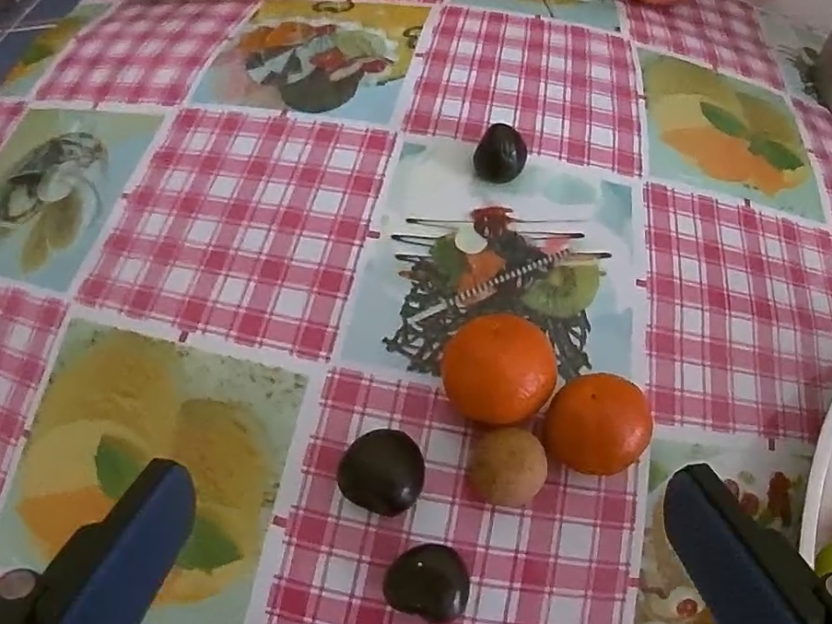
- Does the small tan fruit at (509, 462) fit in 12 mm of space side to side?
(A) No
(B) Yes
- (A) No
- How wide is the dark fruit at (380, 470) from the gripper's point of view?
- 27 mm
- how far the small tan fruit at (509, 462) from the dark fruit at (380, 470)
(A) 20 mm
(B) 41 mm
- (B) 41 mm
